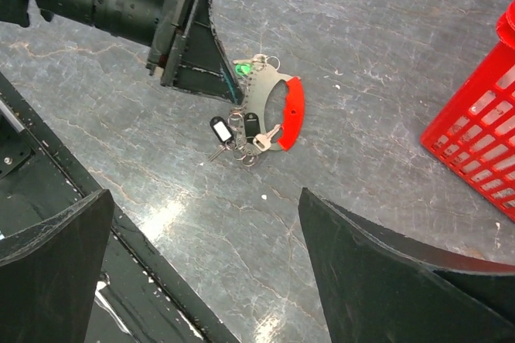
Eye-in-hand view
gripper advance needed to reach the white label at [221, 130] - 25.8 cm
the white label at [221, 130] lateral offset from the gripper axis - Right: 2.1 cm
